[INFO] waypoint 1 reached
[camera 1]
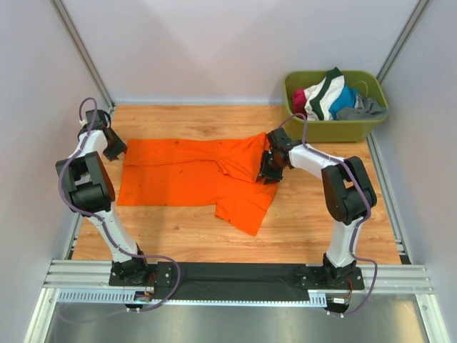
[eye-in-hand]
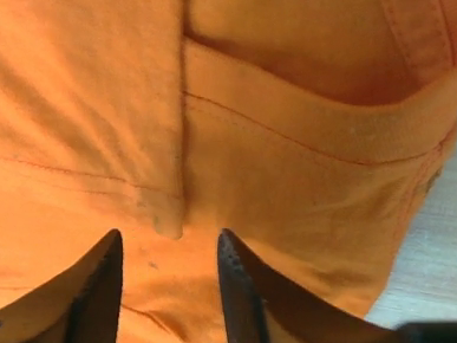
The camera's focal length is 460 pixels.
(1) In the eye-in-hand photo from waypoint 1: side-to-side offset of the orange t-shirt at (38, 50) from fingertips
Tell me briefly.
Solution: 3.9 cm left, roughly.
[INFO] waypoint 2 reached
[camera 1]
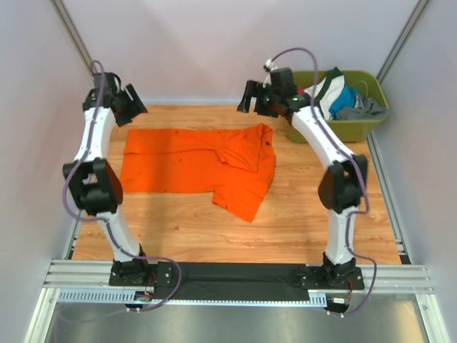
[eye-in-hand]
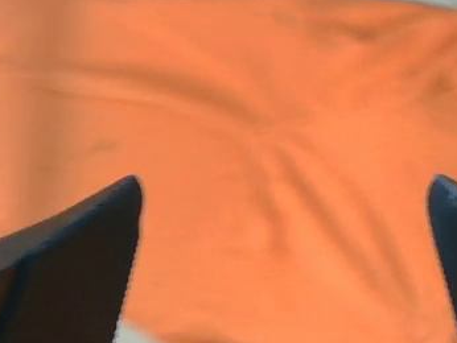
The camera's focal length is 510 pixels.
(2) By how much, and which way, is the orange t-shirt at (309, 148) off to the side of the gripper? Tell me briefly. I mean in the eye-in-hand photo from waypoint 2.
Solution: Estimate: 1.4 cm right.
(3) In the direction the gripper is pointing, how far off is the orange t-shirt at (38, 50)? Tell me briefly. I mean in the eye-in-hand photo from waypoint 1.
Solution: 3.4 cm from the fingertips.
